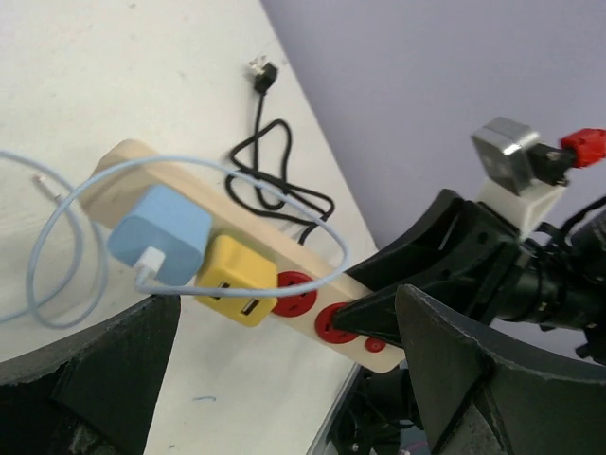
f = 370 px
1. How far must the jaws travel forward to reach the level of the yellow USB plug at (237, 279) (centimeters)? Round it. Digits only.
2
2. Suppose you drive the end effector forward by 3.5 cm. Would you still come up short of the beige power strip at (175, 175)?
yes
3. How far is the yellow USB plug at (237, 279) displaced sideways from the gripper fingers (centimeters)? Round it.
3 to the left
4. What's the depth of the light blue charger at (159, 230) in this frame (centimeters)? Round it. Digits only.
16
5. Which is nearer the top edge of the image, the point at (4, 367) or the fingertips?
the fingertips
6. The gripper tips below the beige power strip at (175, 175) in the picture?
yes
